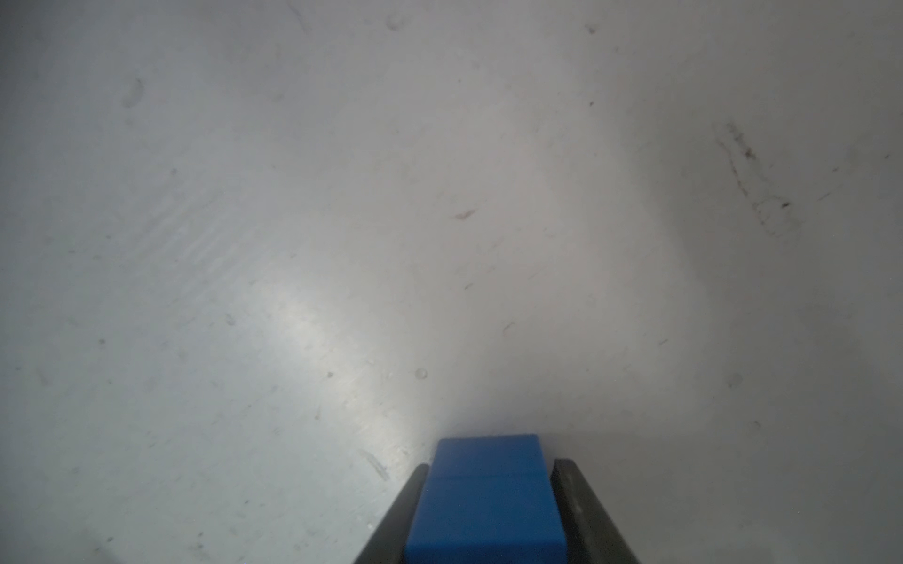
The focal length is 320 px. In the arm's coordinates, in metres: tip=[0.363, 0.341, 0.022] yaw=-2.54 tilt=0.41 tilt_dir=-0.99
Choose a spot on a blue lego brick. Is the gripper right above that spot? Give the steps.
Blue lego brick: pixel (487, 497)
Where the gripper would land: (476, 471)
Offset right in the picture ≈ 0.002 m
Offset up in the picture ≈ 0.006 m (measured in the arm's xy plane; from this camera angle, the point appears below the landing spot)
Picture right, in the arm's axes = (cos(yaw), sin(yaw)) = (cos(-2.54), sin(-2.54)) = (-0.824, -0.566)
Picture up, in the arm's axes = (-sin(yaw), cos(yaw)) = (0.566, -0.824)
Move = offset right · picture right + offset up · picture up = 0.002 · (-0.824, -0.566) + 0.006 · (0.566, -0.824) = (0.002, -0.006) m
Goal = tip + move = (0.363, 0.341) + (0.002, -0.006) = (0.365, 0.335) m
Distance to move = √(0.002² + (-0.006)²) = 0.006 m
Lined up (within 0.02 m)? 0.006 < 0.02, so yes
